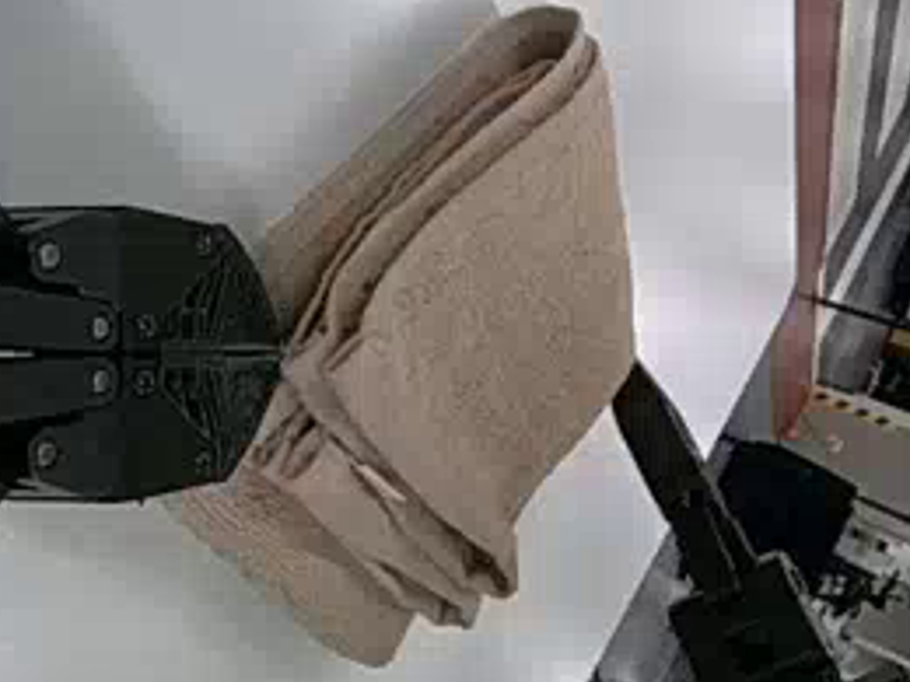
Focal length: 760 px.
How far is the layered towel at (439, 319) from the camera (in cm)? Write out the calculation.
True span ≈ 21.8 cm
Edges: (291, 607), (587, 35)
Apparent span = √((587 - 291)² + (607 - 35)²) = 644 px
Distance from the camera = focal length · true span / apparent span = 760 · 21.8 / 644 = 25.7 cm
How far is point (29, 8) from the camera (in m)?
0.154
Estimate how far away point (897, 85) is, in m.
5.052
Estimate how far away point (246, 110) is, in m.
0.204
